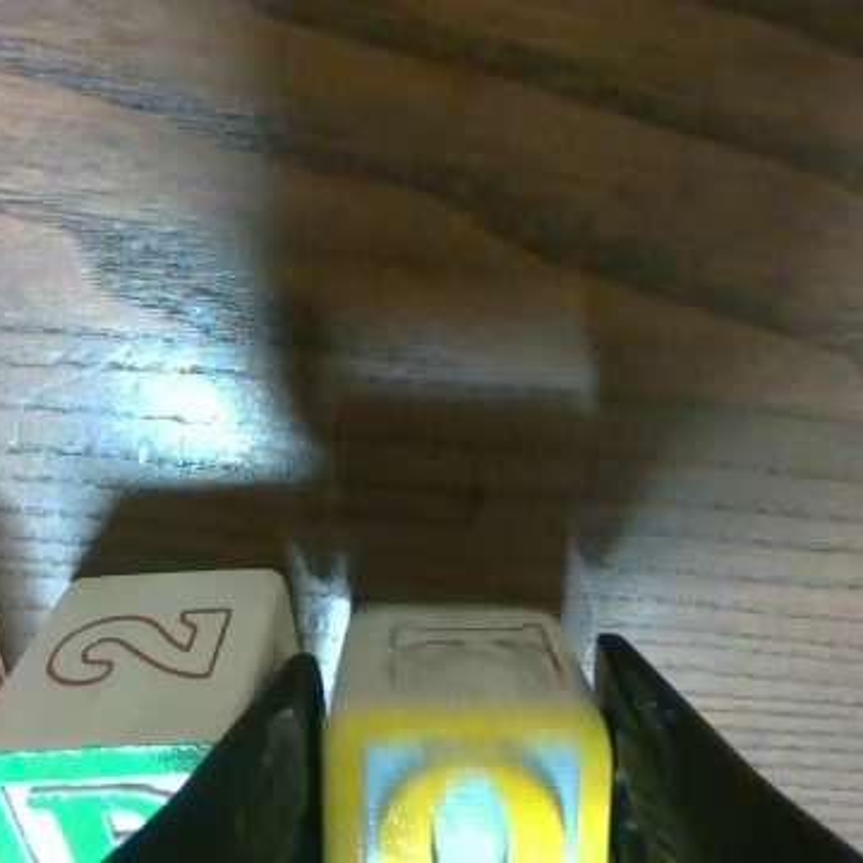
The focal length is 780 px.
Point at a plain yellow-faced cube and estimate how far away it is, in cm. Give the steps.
Pixel: (471, 744)
Edge pixels: (327, 734), (605, 734)
Span in pixels = 605 - 327 = 278 px
Physical span ~ 2.9 cm
Depth = focal length * physical span / span in pixels = 780 * 2.9 / 278 = 8.1 cm
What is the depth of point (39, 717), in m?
0.083
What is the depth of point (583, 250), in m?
0.089
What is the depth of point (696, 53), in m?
0.080
